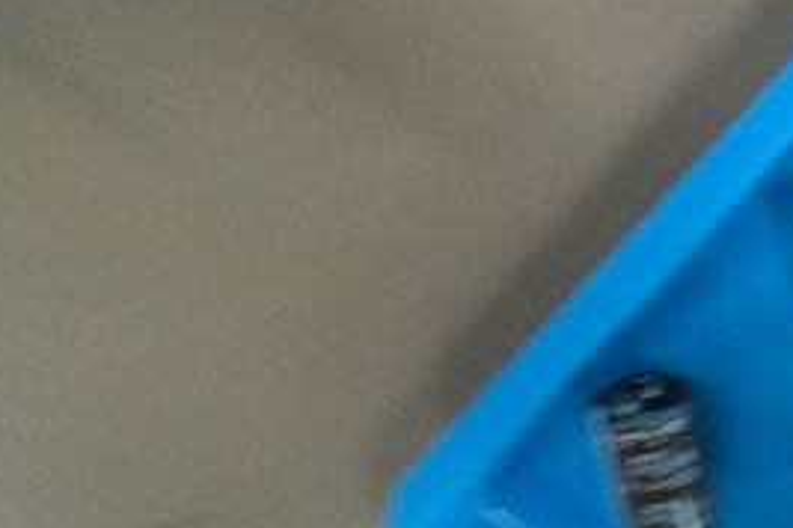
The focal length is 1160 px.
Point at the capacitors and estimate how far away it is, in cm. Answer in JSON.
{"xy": [654, 467], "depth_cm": 32.4}
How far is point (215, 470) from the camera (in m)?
0.373
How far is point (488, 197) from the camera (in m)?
0.333
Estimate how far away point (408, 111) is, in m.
0.326
